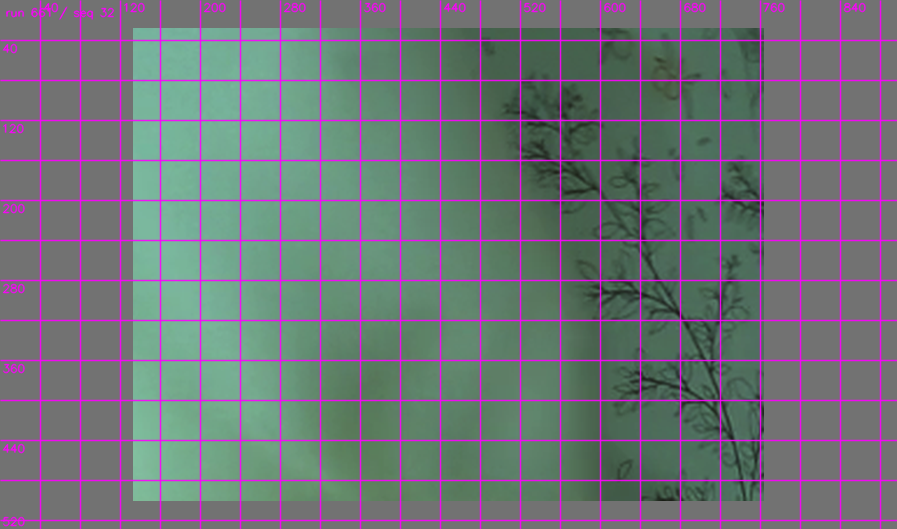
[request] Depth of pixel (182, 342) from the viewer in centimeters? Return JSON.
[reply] {"answer_cm": 14.8}
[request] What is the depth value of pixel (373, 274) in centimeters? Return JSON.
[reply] {"answer_cm": 16.2}
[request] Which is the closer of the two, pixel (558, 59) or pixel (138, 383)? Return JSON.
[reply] {"answer": "pixel (138, 383)"}
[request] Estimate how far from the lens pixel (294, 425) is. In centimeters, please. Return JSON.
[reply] {"answer_cm": 15.0}
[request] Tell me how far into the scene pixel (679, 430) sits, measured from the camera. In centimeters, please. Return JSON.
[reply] {"answer_cm": 20.8}
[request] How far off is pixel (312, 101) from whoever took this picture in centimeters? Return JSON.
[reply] {"answer_cm": 16.1}
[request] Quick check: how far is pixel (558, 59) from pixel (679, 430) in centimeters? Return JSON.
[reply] {"answer_cm": 9.0}
